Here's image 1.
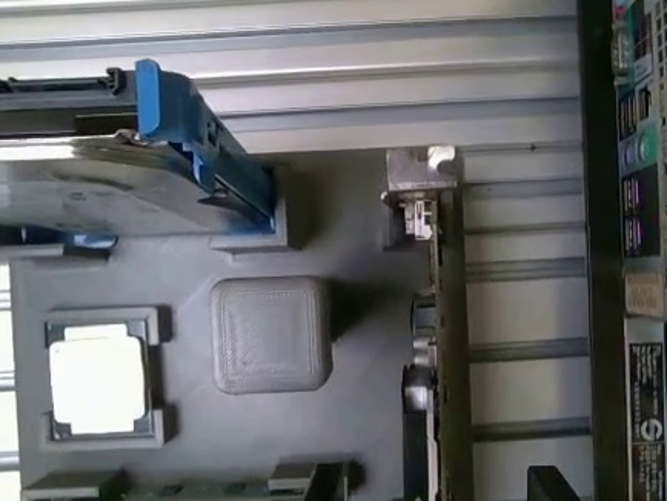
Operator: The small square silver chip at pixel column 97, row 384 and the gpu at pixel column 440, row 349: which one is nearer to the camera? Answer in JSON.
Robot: {"estimate": "gpu"}
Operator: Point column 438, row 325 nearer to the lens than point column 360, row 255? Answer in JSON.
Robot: {"estimate": true}
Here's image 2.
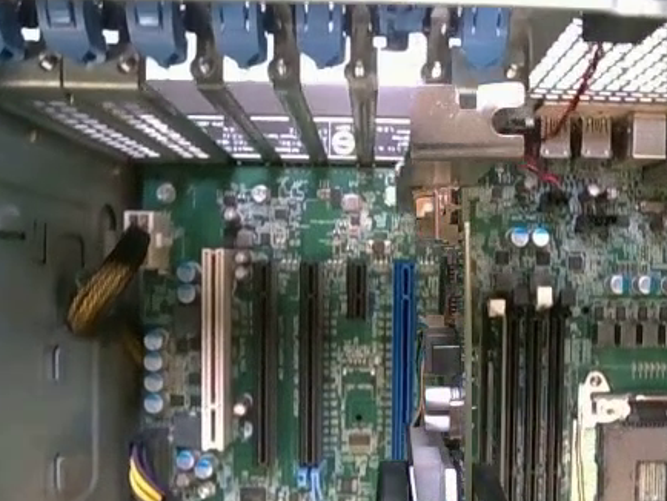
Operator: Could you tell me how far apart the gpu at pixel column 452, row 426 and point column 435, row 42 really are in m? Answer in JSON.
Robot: {"estimate_m": 0.099}
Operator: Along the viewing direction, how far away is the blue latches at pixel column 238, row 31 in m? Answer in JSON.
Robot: {"estimate_m": 0.151}
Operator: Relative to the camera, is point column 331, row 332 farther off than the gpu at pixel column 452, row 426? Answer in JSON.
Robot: {"estimate": true}
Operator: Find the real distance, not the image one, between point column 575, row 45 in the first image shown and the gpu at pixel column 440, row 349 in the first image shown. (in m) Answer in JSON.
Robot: {"estimate_m": 0.179}
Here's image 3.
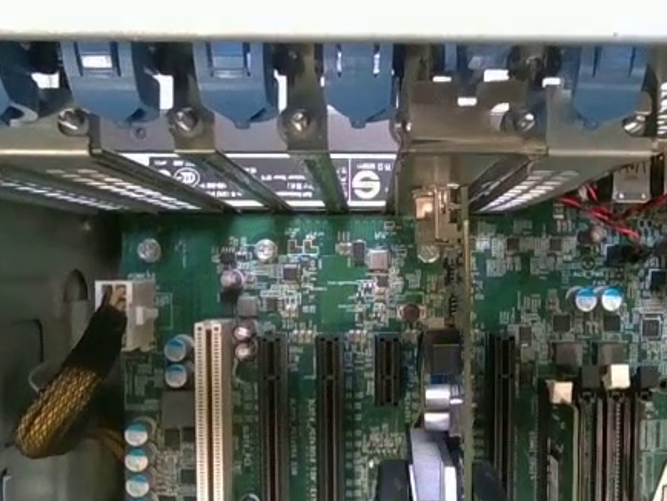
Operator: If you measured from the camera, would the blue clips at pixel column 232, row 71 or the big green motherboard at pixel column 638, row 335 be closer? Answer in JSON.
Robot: {"estimate": "blue clips"}
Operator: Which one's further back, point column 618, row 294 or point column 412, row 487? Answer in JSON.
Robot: {"estimate": "point column 618, row 294"}
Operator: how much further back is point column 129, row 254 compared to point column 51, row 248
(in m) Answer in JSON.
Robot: {"estimate_m": 0.031}
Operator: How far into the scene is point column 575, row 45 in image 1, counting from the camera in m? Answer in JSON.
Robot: {"estimate_m": 0.293}
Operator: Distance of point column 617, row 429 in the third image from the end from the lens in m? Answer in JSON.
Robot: {"estimate_m": 0.263}
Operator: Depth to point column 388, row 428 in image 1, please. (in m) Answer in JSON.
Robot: {"estimate_m": 0.283}
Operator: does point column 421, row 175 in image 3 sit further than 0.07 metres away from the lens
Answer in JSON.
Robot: {"estimate": true}
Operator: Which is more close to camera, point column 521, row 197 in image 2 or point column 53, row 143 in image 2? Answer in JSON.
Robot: {"estimate": "point column 53, row 143 in image 2"}
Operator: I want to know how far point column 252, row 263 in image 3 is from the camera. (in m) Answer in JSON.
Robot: {"estimate_m": 0.222}
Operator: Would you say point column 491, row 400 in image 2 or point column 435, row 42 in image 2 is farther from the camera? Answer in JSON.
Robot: {"estimate": "point column 491, row 400 in image 2"}
